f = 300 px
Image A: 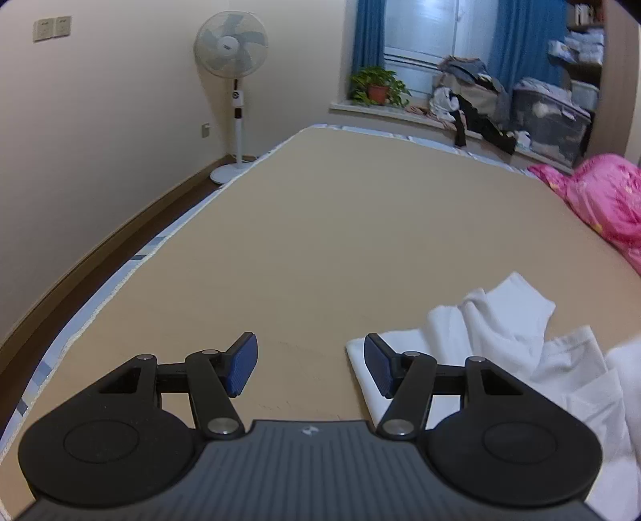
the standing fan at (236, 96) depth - 167.1 centimeters.
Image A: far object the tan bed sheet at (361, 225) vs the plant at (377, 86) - The plant.
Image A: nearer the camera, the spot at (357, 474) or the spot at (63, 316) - The spot at (357, 474).
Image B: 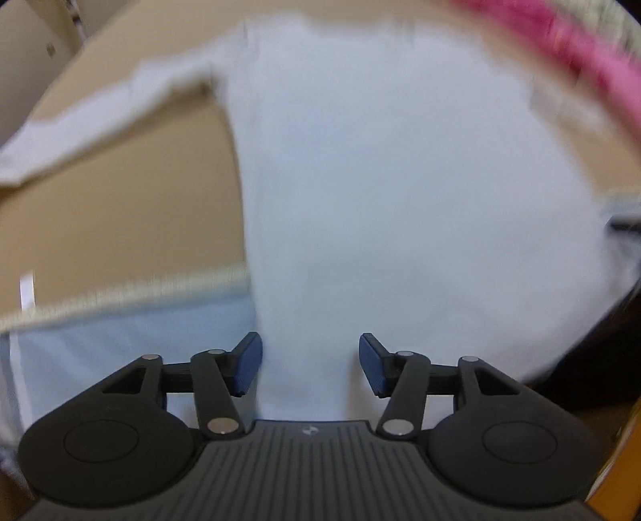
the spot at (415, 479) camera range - 4.7 centimeters.
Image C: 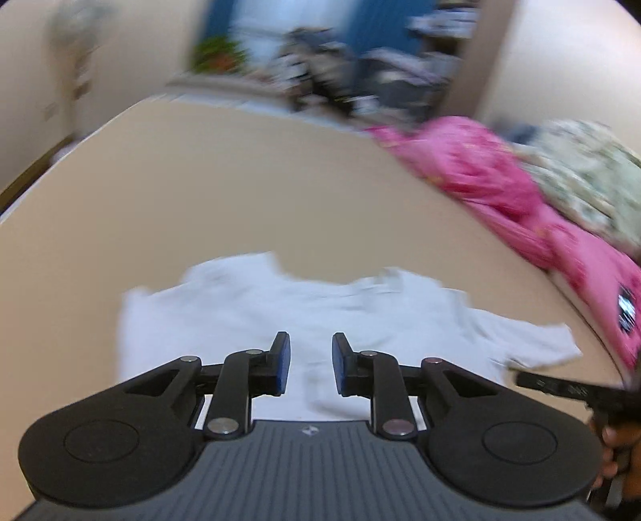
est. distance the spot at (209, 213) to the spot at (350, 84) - 206.1 centimeters.
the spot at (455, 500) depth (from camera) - 3.7 centimeters.
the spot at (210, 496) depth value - 4.0 centimeters.
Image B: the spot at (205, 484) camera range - 4.5 centimeters.
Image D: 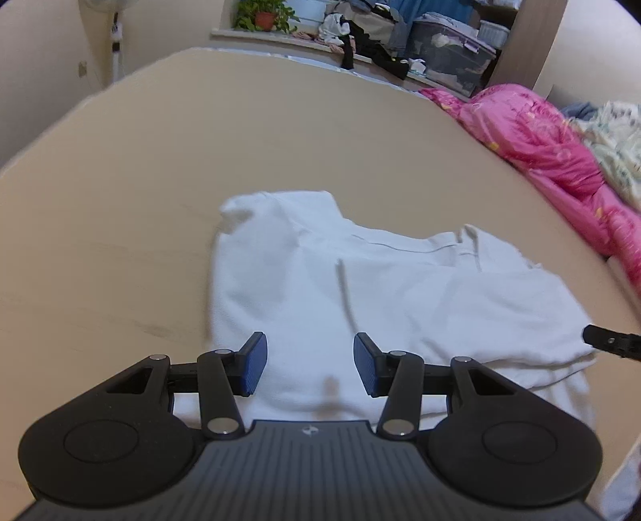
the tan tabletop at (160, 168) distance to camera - 30.5 centimeters.
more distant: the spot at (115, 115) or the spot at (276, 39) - The spot at (276, 39).
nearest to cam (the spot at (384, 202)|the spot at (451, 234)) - The spot at (451, 234).
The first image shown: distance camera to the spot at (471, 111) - 156.1 centimeters.
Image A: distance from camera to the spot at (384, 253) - 38.2 centimeters.
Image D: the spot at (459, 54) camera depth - 142.7 centimeters.
